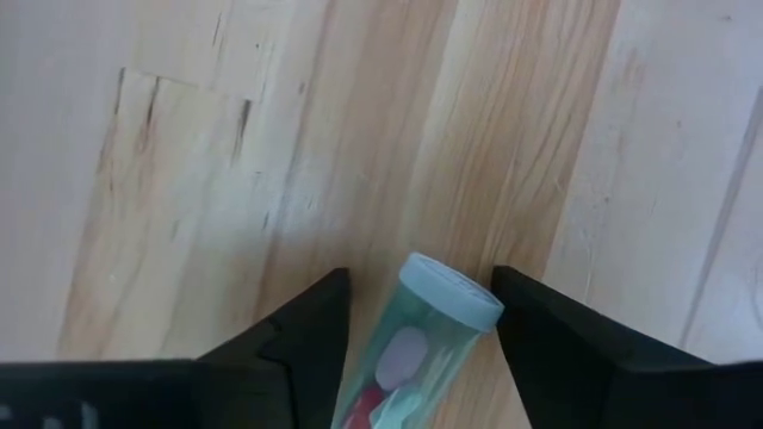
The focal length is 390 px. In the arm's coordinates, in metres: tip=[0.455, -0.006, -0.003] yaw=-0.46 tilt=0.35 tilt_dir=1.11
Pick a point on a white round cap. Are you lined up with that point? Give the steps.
White round cap: pixel (451, 292)
Where the gripper would land: (421, 285)
Error right in the image: about 0.004 m
Error up in the image: about 0.003 m
Image right, in the arm's axes = (cos(yaw), sin(yaw)) = (cos(-0.46), sin(-0.46)) = (0.896, -0.444)
Image up, in the arm's axes = (-sin(yaw), cos(yaw)) = (0.444, 0.896)
Move = error right * image right + error up * image up = 0.004 * (0.896, -0.444) + 0.003 * (0.444, 0.896) = (0.005, 0.001) m
Target = tip + move = (0.455, -0.006) + (0.005, 0.001) = (0.460, -0.005) m
Length of the move = sqrt(0.005^2 + 0.001^2) = 0.005 m
Lined up (within 0.02 m)? 0.005 < 0.02, so yes
